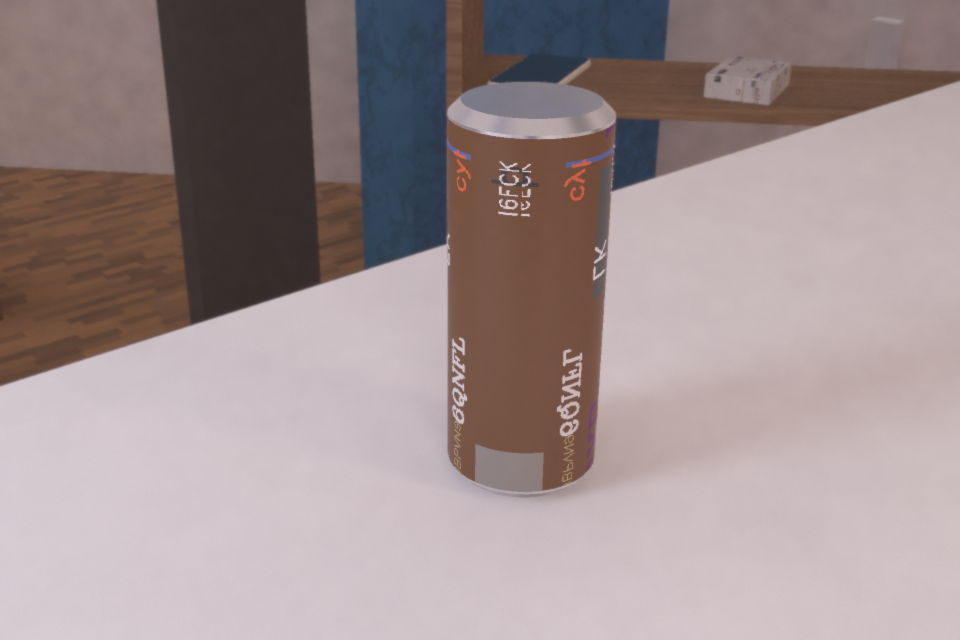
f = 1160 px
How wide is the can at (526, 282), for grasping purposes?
51 mm
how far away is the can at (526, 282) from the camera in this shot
362 mm
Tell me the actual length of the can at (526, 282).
139 mm
